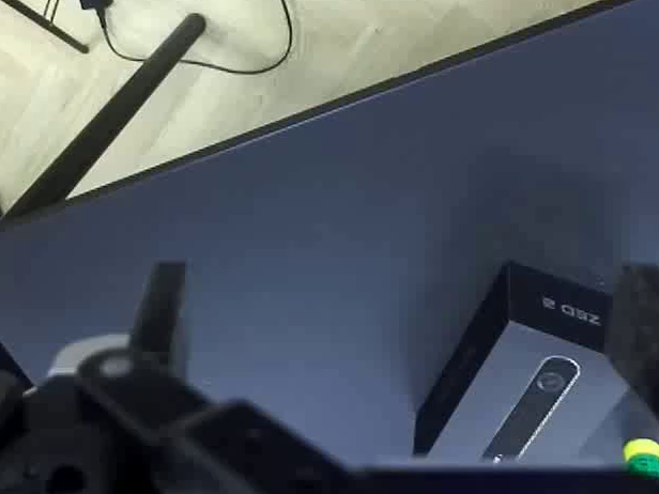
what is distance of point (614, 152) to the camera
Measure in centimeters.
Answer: 58.0cm
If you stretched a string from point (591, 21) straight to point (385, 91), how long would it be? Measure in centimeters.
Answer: 14.5cm
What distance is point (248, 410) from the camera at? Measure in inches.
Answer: 3.9in
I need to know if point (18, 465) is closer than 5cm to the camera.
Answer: no
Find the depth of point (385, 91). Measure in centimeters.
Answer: 58.2cm
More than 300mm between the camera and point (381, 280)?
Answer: yes
